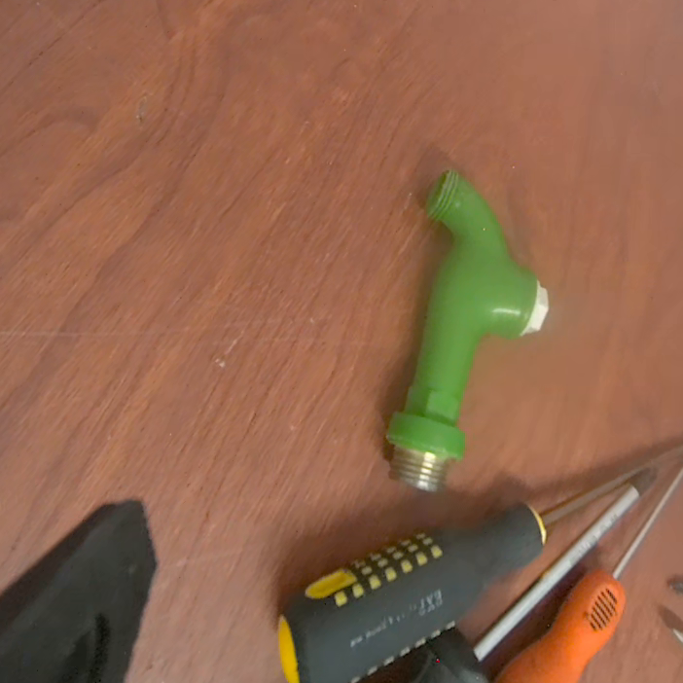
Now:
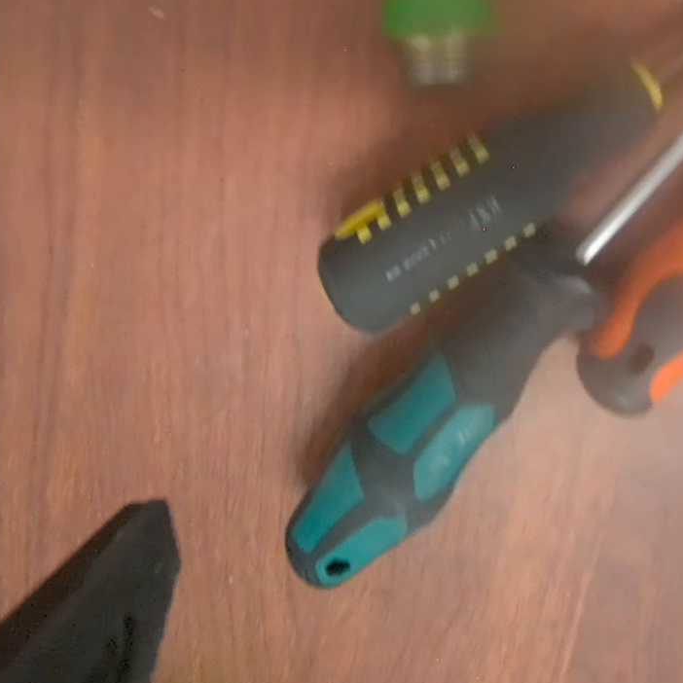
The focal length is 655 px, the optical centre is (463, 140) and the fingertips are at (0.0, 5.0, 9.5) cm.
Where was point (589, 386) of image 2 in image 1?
out of view
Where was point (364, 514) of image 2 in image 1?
out of view
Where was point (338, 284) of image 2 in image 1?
[313, 643]
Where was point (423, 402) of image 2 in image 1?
out of view
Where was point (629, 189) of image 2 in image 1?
[514, 606]
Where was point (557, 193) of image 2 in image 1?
[474, 597]
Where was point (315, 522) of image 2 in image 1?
out of view
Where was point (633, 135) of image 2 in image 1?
[524, 563]
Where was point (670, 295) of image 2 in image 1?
out of view
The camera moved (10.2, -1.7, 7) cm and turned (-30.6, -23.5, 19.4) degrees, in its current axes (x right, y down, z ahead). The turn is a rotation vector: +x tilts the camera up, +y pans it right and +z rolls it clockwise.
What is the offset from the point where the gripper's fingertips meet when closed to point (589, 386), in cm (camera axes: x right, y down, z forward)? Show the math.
In image 1: out of view, so can't triangulate
Estimated depth: about 17.2 cm
Right of the camera: about 3.3 cm
Down from the camera: about 6.0 cm
Offset = (right, down, depth) - fingertips = (3.3, 6.0, 17.2) - (0.0, 5.0, 9.5) = (3.3, 1.0, 7.7) cm
Between the fingers? no
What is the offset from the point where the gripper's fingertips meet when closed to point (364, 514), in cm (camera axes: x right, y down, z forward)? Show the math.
In image 1: out of view, so can't triangulate
Estimated depth: about 16.5 cm
Right of the camera: about -2.5 cm
Down from the camera: about 8.8 cm
Offset = (right, down, depth) - fingertips = (-2.5, 8.8, 16.5) - (0.0, 5.0, 9.5) = (-2.5, 3.8, 7.0) cm
Between the fingers? no
